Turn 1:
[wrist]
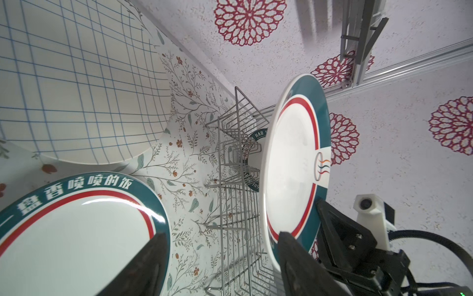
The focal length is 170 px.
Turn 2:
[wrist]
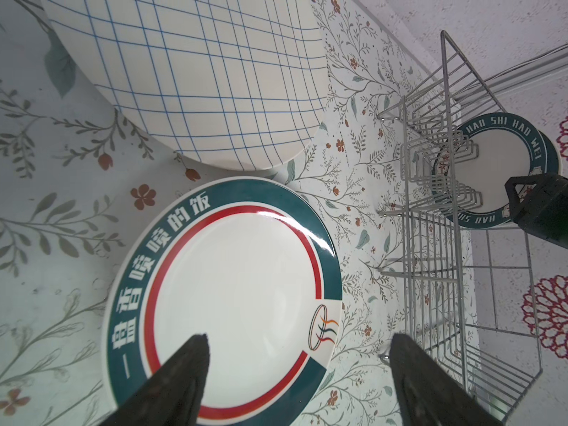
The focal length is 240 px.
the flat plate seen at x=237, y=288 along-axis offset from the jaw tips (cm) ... 9.6
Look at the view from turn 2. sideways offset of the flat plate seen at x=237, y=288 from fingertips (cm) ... left by 5.8
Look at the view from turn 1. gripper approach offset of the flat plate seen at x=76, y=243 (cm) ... 5.4
